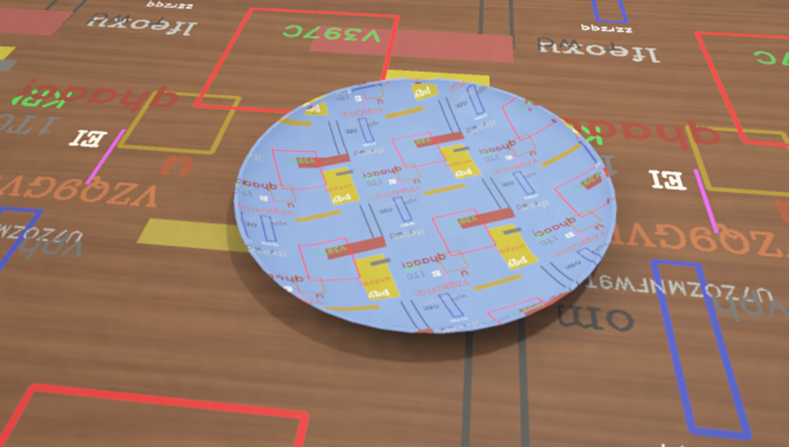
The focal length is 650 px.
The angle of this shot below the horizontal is 45 degrees.
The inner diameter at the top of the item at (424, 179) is 18 cm.
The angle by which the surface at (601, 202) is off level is 31 degrees.
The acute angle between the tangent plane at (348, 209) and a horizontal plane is 0 degrees.
